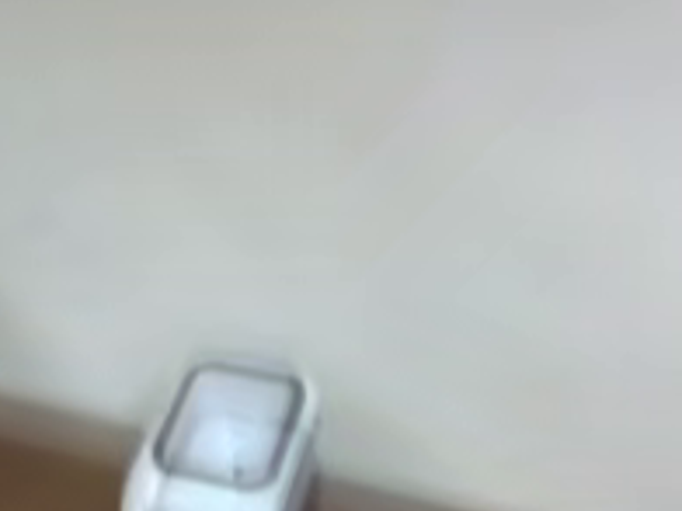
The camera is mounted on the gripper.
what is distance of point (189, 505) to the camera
~0.610 m

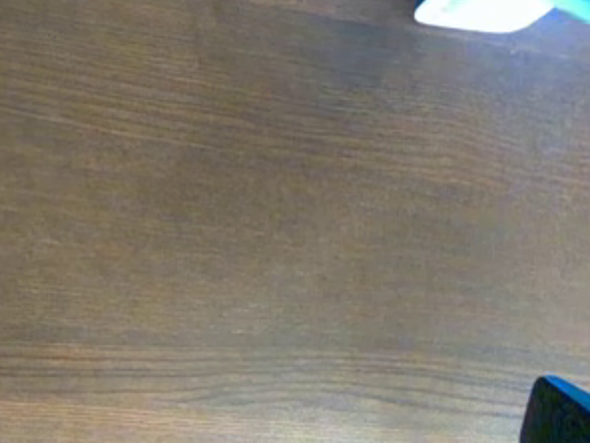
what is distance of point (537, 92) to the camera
~0.515 m

